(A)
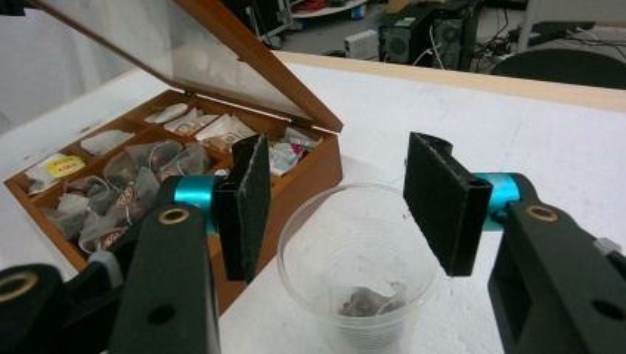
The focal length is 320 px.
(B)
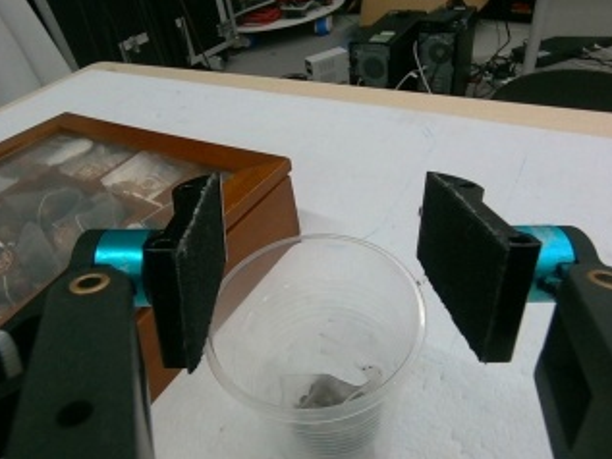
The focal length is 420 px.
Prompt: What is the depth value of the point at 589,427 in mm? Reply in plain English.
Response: Roughly 63 mm.

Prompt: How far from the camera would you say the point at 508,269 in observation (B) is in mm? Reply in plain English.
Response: I'd estimate 76 mm.

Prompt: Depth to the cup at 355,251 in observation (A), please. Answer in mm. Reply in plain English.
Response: I'd say 185 mm.

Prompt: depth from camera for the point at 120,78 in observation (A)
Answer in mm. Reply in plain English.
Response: 636 mm, roughly.

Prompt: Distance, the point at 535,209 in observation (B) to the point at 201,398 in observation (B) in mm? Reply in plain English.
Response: Close to 243 mm.

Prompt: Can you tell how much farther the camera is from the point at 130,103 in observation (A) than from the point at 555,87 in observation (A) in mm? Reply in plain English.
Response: The point at 130,103 in observation (A) is farther by 148 mm.

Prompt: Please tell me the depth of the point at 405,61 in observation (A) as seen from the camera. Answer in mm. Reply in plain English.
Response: Roughly 1537 mm.

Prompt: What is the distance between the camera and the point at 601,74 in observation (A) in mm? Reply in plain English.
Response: Close to 750 mm.

